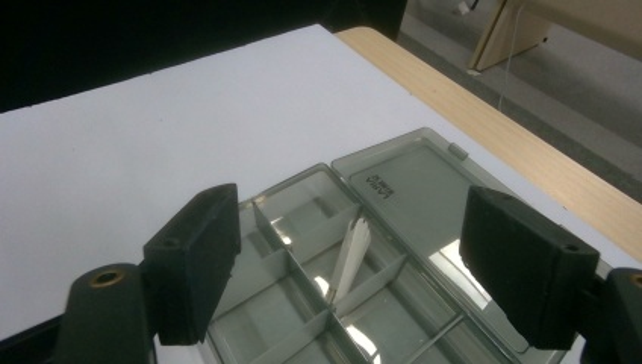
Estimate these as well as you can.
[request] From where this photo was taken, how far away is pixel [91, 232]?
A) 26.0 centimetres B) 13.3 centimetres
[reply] A
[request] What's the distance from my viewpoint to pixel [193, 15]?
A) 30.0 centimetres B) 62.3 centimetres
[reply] B
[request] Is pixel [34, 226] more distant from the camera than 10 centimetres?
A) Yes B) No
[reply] A
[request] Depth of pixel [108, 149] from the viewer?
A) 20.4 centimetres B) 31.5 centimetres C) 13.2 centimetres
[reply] B
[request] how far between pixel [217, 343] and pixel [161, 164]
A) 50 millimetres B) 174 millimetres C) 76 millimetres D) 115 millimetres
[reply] B
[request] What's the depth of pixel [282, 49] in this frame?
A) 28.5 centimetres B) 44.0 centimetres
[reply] B
